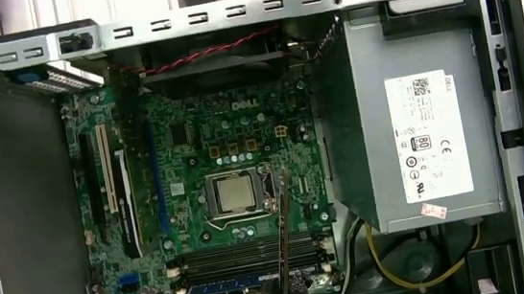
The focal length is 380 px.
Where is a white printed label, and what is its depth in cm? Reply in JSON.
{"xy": [424, 108], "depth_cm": 23.3}
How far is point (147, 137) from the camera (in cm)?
36.3
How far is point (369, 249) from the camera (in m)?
0.355
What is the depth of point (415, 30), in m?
0.232
